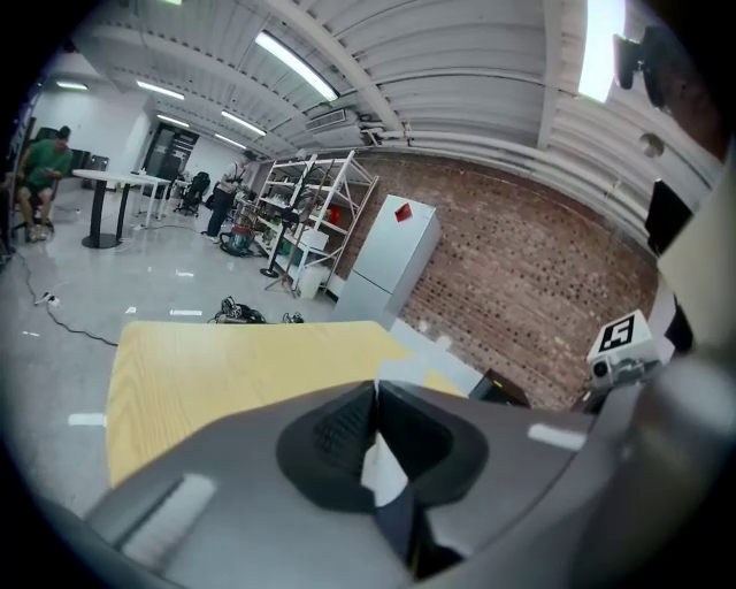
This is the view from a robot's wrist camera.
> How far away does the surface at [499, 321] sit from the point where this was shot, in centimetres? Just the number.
151.1
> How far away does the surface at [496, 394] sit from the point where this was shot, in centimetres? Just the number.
110.8
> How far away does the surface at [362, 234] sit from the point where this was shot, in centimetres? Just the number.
248.0
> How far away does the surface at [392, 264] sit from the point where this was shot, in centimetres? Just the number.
153.0
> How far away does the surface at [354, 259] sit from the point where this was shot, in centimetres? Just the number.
253.5
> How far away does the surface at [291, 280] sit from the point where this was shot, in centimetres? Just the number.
245.3
